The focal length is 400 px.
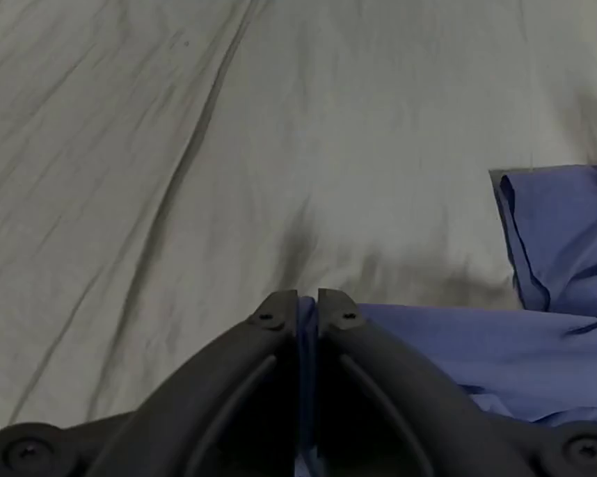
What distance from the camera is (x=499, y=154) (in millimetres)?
289

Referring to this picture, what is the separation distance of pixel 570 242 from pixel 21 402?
39.2 centimetres

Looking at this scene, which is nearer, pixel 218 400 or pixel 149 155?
pixel 218 400

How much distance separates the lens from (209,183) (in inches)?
9.37

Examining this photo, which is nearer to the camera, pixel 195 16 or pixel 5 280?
pixel 5 280

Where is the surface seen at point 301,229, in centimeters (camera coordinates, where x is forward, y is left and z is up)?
(24.2, -0.2, 0.5)

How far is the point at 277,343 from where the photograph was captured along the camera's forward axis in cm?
9.3

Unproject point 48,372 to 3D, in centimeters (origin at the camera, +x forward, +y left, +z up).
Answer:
(19.1, 13.7, -8.3)

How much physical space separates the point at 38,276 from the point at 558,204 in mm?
376

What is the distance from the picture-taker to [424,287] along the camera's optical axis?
24.7cm

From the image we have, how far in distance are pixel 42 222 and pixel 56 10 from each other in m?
0.185

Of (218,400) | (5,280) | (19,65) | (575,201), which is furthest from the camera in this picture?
(575,201)

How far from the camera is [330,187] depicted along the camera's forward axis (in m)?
0.253

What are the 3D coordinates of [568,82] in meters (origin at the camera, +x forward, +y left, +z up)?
(0.338, -0.295, 0.151)

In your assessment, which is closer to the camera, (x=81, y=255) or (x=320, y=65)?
(x=81, y=255)

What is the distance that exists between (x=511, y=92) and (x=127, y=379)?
1.224 feet

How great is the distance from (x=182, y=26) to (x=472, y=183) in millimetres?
254

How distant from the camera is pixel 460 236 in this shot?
0.262 meters

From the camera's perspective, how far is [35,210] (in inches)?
8.33

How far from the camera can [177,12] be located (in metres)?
0.268

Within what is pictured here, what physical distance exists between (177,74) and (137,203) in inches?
3.92

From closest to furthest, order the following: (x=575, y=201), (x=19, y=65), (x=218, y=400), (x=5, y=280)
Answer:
(x=218, y=400) → (x=5, y=280) → (x=19, y=65) → (x=575, y=201)

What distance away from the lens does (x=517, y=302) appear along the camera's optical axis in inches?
10.09
